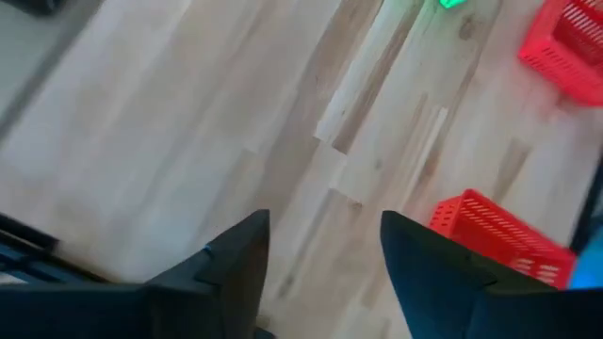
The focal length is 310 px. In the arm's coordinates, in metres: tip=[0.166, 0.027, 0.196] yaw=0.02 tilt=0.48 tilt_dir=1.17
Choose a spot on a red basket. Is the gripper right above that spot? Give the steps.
Red basket: pixel (469, 219)
Where the gripper would land: (272, 208)
Offset right in the picture ≈ 0.231 m
Offset up in the picture ≈ -0.017 m
Picture right, in the arm's axes = (cos(yaw), sin(yaw)) = (cos(0.02), sin(0.02)) = (1.000, 0.020)
Picture up, in the arm's axes = (-sin(yaw), cos(yaw)) = (-0.020, 1.000)
Move = offset right × picture right + offset up × picture up = 0.231 × (1.000, 0.020) + (-0.017) × (-0.020, 1.000) = (0.231, -0.012) m
Goal = tip + move = (0.166, 0.027) + (0.231, -0.012) = (0.397, 0.015) m
Length of the move = √(0.231² + (-0.012)²) = 0.231 m
Lined up (within 0.02 m)? 0.231 ≥ 0.02, so no
